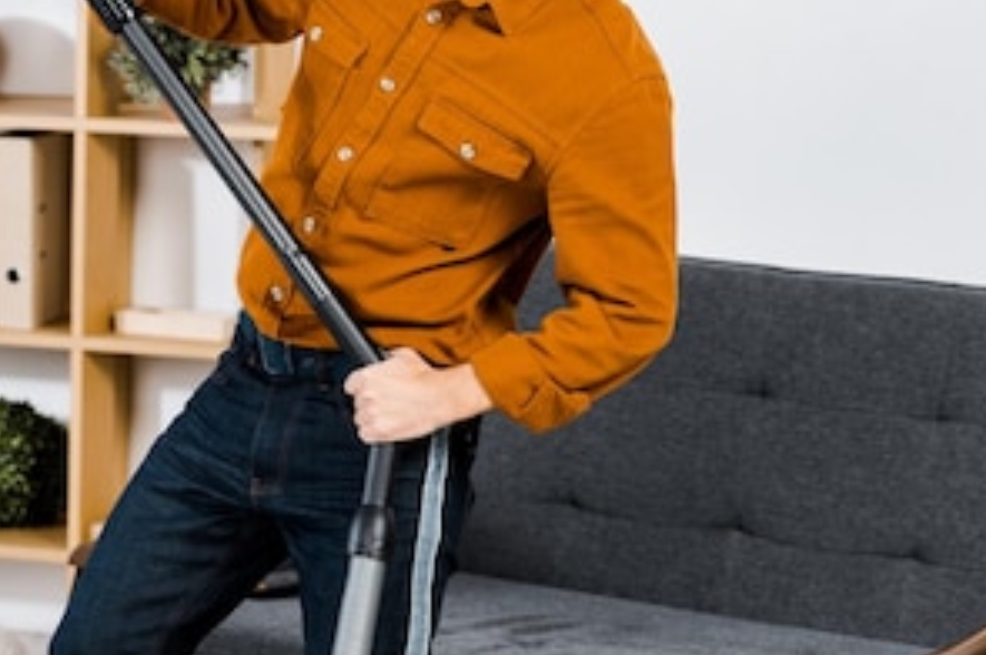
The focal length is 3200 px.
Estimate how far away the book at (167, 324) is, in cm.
523.8
